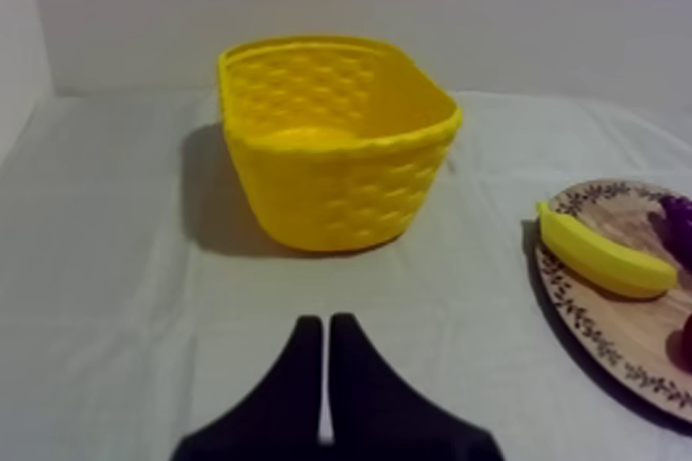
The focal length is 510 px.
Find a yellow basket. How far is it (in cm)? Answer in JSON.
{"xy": [342, 120], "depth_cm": 56.8}
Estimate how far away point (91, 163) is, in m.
0.525
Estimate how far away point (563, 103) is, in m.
0.677
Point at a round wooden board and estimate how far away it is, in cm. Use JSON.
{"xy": [627, 330], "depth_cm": 35.1}
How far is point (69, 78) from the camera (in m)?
0.645
